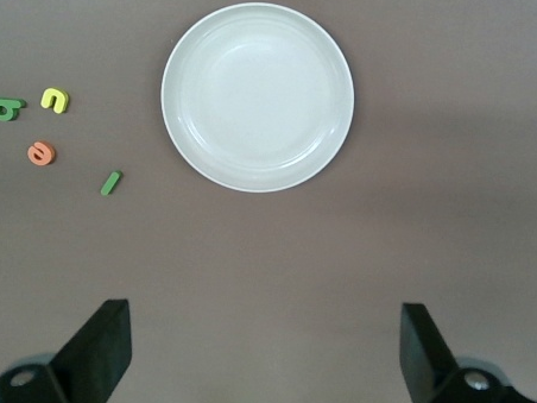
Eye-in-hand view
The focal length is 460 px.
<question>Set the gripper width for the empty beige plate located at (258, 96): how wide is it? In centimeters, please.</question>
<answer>It measures about 19.9 centimeters.</answer>
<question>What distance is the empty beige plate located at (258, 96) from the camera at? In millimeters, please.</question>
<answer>Estimated at 495 millimeters.</answer>
